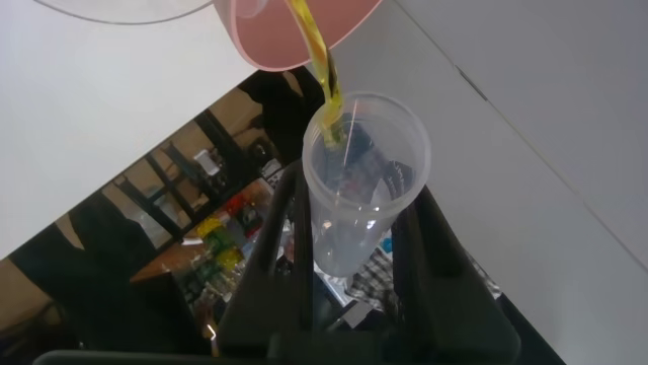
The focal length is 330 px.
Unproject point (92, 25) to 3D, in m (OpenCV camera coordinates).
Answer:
(-0.135, -0.094, 0.191)

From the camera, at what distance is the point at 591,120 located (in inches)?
11.33

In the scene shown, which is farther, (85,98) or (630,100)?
(630,100)

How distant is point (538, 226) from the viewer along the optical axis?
0.412 m

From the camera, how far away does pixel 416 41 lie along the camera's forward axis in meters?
0.397

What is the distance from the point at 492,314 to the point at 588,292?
458 millimetres

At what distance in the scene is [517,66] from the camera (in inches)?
12.26

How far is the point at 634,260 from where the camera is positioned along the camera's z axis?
34.4 cm

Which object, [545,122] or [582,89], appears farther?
[545,122]

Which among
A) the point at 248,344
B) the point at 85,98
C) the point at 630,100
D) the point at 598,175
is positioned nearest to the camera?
the point at 248,344

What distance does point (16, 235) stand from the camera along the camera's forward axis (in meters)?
0.307

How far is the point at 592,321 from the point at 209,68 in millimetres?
549

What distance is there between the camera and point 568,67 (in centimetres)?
27.6

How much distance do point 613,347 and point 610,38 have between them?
399 millimetres

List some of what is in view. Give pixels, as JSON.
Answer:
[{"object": "nearly empty tube", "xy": [367, 173]}]

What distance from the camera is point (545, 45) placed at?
281 millimetres

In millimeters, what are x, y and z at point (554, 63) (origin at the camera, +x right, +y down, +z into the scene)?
(202, -107, 283)

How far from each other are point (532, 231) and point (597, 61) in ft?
0.769
